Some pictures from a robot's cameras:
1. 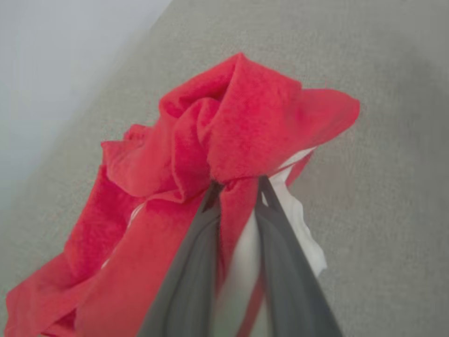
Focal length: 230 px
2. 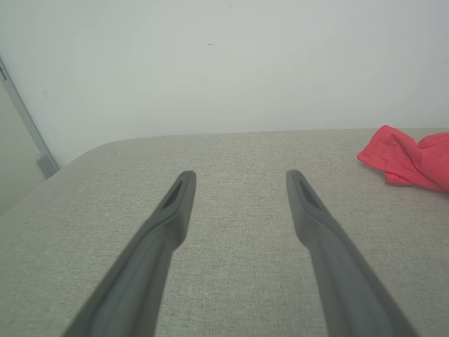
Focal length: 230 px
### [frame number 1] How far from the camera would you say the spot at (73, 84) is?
About 44.2 cm from the camera.

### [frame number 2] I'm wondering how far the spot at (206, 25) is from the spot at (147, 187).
43.5 cm or so.

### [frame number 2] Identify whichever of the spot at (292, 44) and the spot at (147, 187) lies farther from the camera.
The spot at (292, 44) is the farther one.

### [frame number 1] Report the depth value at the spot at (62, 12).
37.5 cm or so.

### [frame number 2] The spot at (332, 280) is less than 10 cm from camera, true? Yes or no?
yes

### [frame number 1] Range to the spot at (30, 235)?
That's 24.0 cm.

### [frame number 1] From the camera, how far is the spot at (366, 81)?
It's 25.6 cm away.

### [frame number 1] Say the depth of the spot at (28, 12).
The depth is 33.8 cm.

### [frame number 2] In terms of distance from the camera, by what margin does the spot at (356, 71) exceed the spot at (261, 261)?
My estimate is 32.9 cm.

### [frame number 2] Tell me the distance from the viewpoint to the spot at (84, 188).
Depth: 37.1 cm.

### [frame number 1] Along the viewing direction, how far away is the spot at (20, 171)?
It's roughly 42.6 cm from the lens.

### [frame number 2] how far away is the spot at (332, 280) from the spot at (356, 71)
About 64.2 cm.

